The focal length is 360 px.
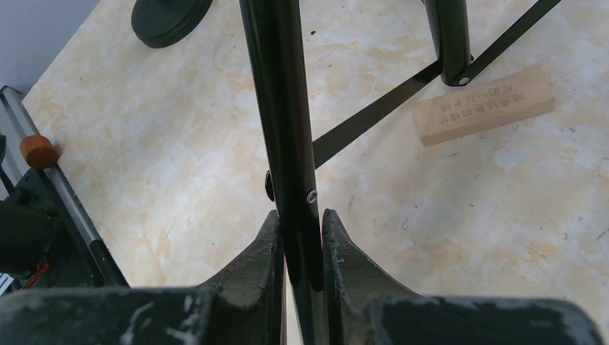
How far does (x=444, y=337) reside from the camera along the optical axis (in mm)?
31

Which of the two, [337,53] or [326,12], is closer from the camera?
[337,53]

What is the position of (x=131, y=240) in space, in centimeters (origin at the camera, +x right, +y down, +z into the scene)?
(-15.1, 5.9, 32.2)

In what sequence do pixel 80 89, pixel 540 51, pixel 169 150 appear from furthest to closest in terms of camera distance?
pixel 80 89 → pixel 169 150 → pixel 540 51

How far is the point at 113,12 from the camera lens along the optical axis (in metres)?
0.472

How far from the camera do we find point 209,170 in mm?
307

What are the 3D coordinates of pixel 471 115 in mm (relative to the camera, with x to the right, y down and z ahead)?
(99, -34, 209)

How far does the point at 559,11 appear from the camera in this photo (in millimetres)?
218

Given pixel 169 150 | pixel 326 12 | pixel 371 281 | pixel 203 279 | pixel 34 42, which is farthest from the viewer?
pixel 34 42

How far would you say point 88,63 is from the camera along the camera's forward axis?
45.6cm

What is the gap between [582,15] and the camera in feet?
0.694

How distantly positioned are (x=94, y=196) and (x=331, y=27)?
28.0 centimetres

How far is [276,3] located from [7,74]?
24.74 inches

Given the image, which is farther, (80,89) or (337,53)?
(80,89)

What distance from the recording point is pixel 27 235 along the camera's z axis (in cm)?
33.3

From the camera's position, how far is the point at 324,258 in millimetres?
94

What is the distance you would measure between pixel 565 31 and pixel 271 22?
0.733 ft

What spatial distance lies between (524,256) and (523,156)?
0.186ft

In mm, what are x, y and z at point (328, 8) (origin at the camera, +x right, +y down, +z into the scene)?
(21, -141, 307)

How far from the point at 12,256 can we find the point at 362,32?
0.358 meters

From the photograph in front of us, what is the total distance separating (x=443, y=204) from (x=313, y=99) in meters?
0.127

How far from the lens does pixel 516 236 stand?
0.191m

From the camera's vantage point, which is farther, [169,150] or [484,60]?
[169,150]
